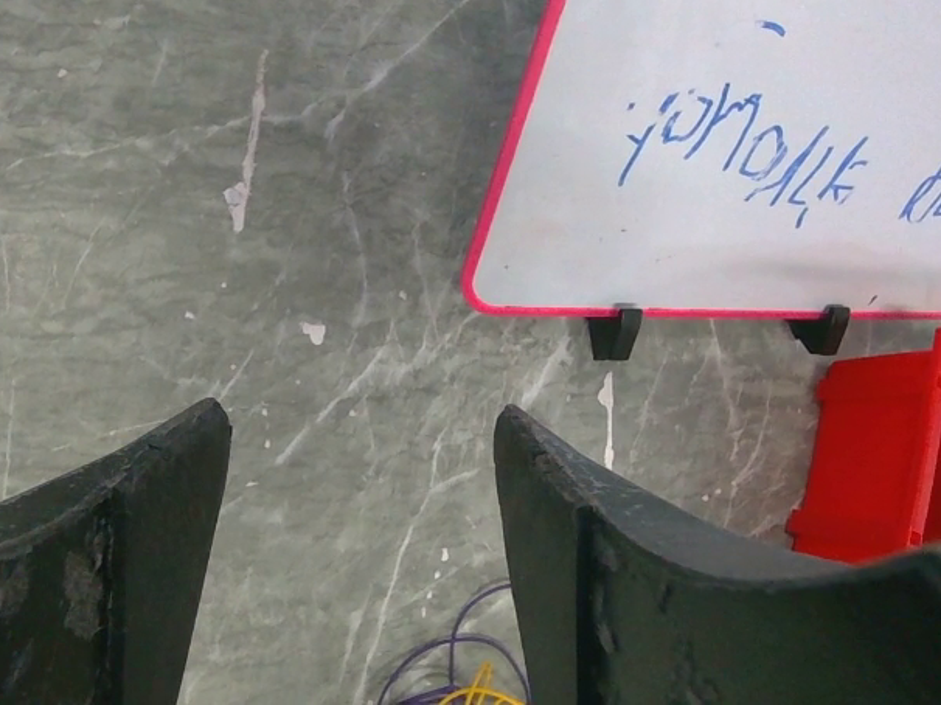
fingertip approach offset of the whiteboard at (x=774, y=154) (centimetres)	19.0
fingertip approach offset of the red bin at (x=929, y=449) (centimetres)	10.2
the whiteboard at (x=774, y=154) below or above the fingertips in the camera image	above
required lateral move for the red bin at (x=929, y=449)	right
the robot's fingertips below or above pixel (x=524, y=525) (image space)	above
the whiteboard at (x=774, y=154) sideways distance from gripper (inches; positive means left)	-7.5
